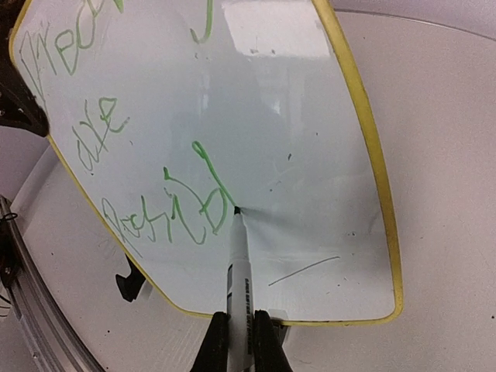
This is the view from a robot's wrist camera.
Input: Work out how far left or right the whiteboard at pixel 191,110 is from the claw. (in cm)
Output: 2.5 cm left
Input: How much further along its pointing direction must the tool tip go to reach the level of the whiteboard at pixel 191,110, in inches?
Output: 2.2 in
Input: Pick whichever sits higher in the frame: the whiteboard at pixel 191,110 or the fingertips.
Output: the whiteboard at pixel 191,110
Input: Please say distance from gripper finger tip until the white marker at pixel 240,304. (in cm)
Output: 0.9 cm
